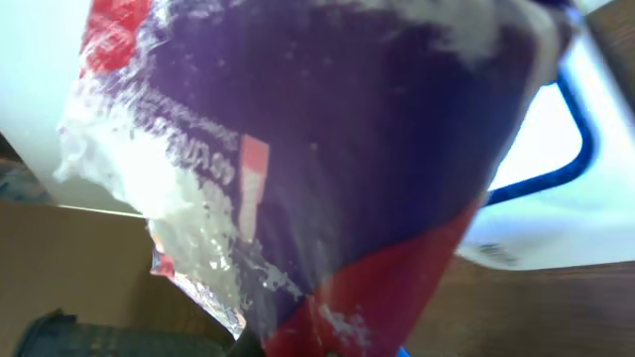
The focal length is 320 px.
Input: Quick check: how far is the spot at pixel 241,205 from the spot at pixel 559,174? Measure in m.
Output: That's roughly 0.120 metres.
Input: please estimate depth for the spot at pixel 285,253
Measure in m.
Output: That's 0.077 metres.
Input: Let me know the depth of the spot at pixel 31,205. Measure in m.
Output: Maybe 0.644 metres.
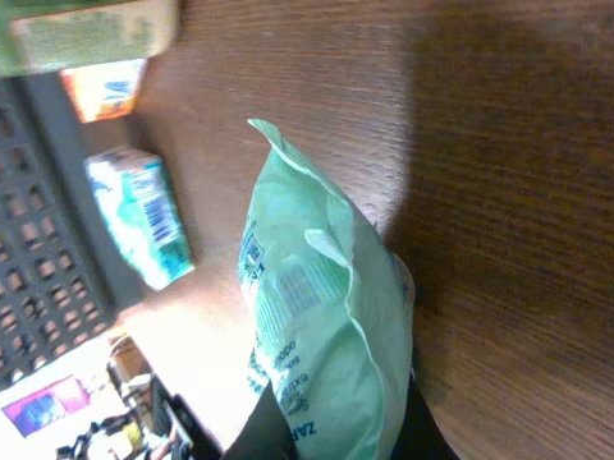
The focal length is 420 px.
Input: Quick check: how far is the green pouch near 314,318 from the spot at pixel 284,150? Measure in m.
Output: That's roughly 0.038 metres.
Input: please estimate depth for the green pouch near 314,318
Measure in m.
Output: That's 0.075 metres.
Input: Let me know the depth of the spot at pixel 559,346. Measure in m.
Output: Maybe 0.078 metres.
